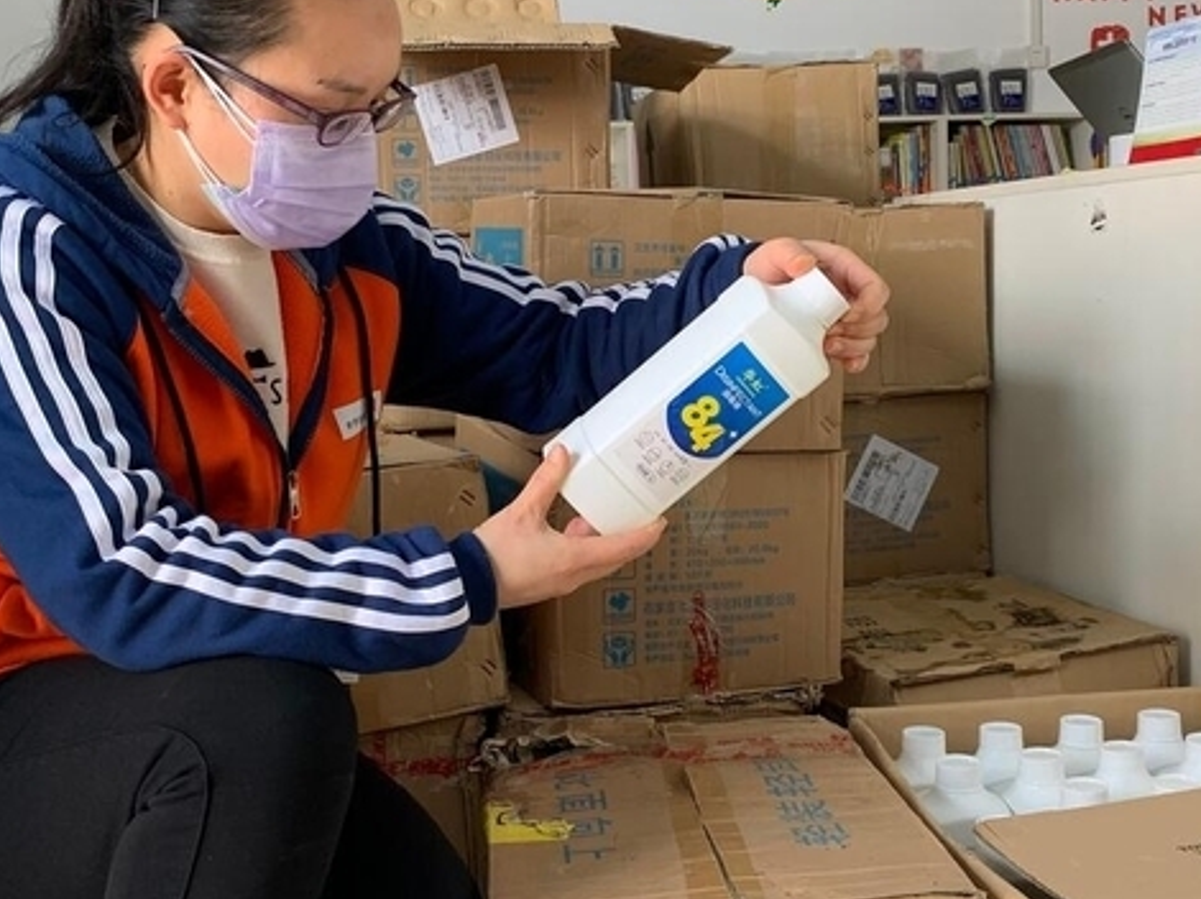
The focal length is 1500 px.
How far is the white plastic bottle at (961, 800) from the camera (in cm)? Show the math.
Edges: (942, 756), (989, 819)
Real size: about 6.9 cm
Size in pixels = sqrt((989 - 942)^2 + (819 - 756)^2) = 79 px
Distance from the camera = focal length * real size / size in pixels = 1500 * 6.9 / 79 = 131.0 cm
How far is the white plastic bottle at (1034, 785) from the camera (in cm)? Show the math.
Edges: (1034, 747), (1034, 812)
Real size: about 5.7 cm
Size in pixels = 812 - 747 = 65 px
Distance from the camera = focal length * real size / size in pixels = 1500 * 5.7 / 65 = 131.5 cm
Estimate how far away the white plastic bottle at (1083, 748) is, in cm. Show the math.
Edges: (1080, 713), (1080, 775)
Real size: about 5.8 cm
Size in pixels = 775 - 713 = 62 px
Distance from the camera = focal length * real size / size in pixels = 1500 * 5.8 / 62 = 140.3 cm
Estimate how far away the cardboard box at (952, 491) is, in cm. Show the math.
Edges: (916, 394), (916, 577)
Real size: about 25.5 cm
Size in pixels = 577 - 394 = 183 px
Distance from the camera = focal length * real size / size in pixels = 1500 * 25.5 / 183 = 209.0 cm
